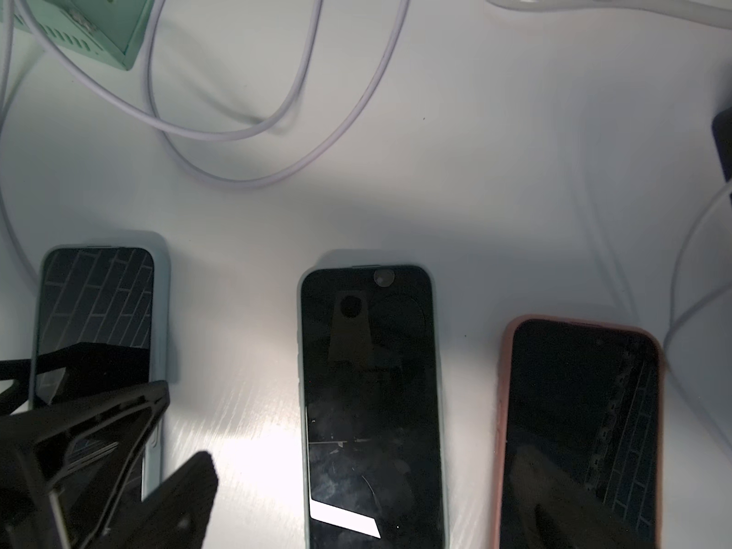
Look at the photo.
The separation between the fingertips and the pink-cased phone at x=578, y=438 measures 131 mm.
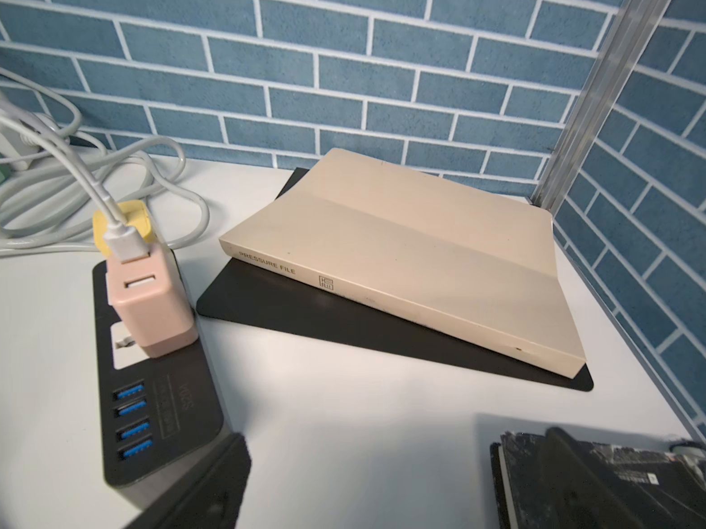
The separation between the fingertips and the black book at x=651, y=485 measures 168 mm.
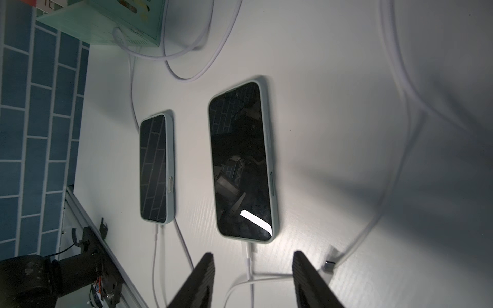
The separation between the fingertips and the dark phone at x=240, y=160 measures 99 mm.
